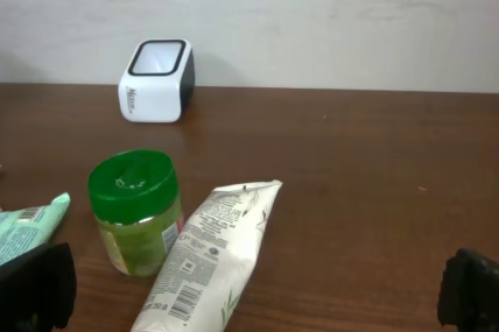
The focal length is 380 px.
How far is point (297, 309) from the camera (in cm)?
27.6
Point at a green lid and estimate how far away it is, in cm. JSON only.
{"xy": [132, 183], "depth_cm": 28.1}
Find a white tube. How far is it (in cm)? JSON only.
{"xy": [210, 263], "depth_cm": 27.6}
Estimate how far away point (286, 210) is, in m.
0.37
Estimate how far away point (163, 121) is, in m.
0.54
